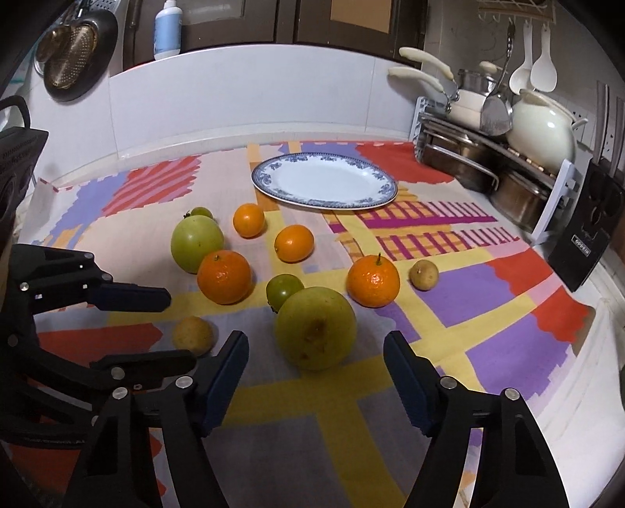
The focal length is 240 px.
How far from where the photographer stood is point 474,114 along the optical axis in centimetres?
33.5

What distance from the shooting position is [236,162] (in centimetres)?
40.6

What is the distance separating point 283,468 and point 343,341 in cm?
7.8

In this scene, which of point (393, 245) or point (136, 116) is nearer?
point (393, 245)

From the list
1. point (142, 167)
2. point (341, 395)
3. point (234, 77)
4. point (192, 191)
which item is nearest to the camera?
point (341, 395)

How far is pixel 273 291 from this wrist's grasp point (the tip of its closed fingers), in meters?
0.049

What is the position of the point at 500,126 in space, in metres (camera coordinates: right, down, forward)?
(0.328, -0.253, 0.276)

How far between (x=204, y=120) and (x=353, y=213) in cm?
38.4

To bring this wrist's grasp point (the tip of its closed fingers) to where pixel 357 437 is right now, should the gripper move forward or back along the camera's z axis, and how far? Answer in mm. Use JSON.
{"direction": "back", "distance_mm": 23}

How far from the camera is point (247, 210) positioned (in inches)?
8.89

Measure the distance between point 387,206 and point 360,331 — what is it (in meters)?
0.206

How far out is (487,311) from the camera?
0.181m

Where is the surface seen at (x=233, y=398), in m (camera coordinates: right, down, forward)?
(-0.049, 0.077, 0.122)

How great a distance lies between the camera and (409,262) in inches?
8.96

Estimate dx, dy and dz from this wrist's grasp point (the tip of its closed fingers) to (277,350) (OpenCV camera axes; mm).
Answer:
(-26, 17, 21)

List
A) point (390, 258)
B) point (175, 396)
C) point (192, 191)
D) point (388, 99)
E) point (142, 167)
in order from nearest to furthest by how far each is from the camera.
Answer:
point (175, 396) < point (390, 258) < point (192, 191) < point (142, 167) < point (388, 99)

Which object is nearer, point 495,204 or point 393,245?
point 393,245

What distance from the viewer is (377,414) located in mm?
117

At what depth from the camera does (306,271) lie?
206 millimetres

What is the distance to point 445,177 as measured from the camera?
42.5 centimetres

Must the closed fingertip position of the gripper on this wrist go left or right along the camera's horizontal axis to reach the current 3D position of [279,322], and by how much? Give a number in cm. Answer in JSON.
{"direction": "left", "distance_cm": 2.1}

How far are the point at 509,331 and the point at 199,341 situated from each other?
0.249m

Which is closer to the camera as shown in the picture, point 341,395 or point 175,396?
point 175,396

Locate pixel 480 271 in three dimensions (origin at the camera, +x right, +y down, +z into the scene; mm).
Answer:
(185, 3, 226)

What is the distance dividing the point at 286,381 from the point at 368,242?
16.1cm

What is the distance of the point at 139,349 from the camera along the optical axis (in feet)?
0.442

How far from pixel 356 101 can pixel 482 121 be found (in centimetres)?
28.3
